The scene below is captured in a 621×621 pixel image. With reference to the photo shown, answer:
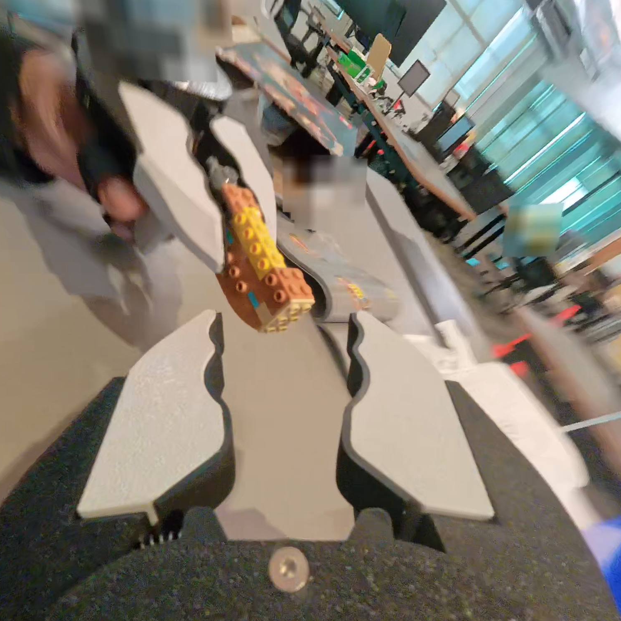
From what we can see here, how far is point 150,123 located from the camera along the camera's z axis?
6.04 inches

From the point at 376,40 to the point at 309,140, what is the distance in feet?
10.82

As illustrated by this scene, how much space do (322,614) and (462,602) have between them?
2.0cm

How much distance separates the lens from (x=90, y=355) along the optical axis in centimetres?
19.3

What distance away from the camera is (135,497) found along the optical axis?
57mm

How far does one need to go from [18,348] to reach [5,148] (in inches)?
5.40

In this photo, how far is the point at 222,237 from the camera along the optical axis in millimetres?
149

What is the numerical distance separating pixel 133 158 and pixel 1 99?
13.8 centimetres

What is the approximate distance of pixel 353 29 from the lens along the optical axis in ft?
15.76

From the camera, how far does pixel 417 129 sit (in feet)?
14.00

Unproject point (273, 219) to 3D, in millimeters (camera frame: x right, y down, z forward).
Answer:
(-20, -45, 176)

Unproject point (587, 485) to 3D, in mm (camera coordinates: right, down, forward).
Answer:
(1124, 727, 1394)

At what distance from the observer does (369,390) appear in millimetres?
88

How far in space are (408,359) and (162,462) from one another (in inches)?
2.83

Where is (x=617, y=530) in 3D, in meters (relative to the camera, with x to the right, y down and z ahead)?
(0.250, 0.183, 0.278)

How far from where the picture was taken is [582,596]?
5.0cm

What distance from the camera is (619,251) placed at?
17.553 feet
